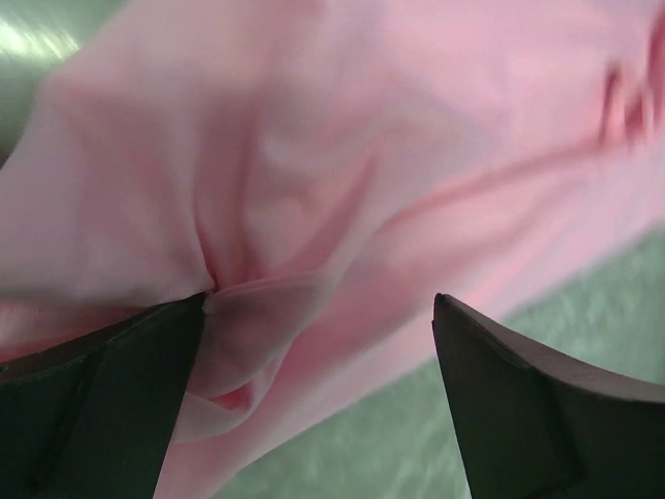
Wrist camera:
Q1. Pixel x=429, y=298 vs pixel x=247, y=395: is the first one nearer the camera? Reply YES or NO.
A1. NO

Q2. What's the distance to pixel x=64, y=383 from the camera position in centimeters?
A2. 7.5

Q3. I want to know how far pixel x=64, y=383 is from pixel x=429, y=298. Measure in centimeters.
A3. 16.5

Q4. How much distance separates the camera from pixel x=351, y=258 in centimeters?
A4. 18.2

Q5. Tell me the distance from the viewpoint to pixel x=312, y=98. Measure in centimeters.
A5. 15.2

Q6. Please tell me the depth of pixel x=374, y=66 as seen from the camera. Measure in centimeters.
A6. 16.3

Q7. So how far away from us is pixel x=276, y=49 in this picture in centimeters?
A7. 14.0

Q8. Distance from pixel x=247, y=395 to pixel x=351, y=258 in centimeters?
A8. 7.2

